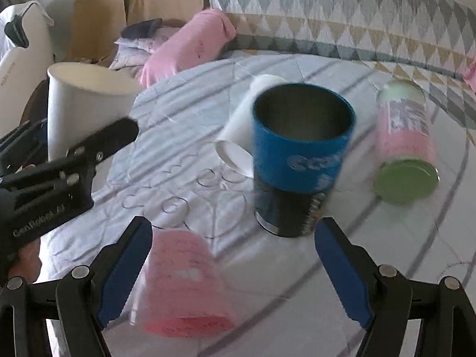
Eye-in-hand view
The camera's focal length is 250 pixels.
Question: Would nudging the camera leftward bring the green lid closer to the middle of the view?
Answer: No

Question: Someone sees this photo directly on a screen. Which half, right or left, should they look at to find the green lid?
Answer: Right

